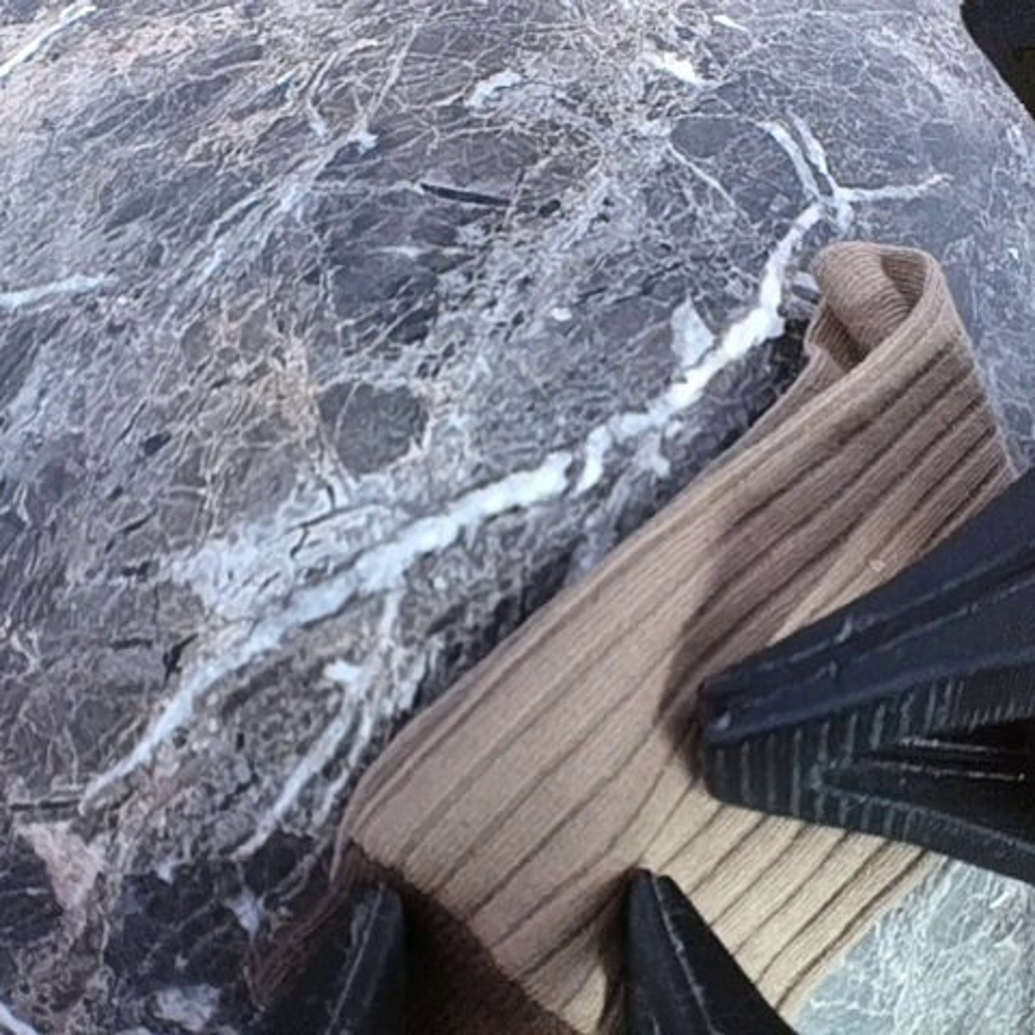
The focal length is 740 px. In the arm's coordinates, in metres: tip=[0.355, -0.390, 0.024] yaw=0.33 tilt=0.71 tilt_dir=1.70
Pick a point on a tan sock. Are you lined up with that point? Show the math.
Tan sock: at (509, 809)
Spot straight below the gripper: (512, 902)
Error right in the picture ≈ 0.000 m
Error up in the picture ≈ 0.014 m
Picture right, in the arm's axes = (cos(yaw), sin(yaw)) = (cos(0.33), sin(0.33)) = (0.946, 0.324)
Picture up, in the arm's axes = (-sin(yaw), cos(yaw)) = (-0.324, 0.946)
Move = error right × picture right + error up × picture up = 0.000 × (0.946, 0.324) + 0.014 × (-0.324, 0.946) = (-0.005, 0.013) m
Goal = tip + move = (0.355, -0.390) + (-0.005, 0.013) = (0.350, -0.377) m
Distance to move = √((-0.005)² + 0.013²) = 0.014 m
Lined up (within 0.02 m)? 0.014 < 0.02, so yes
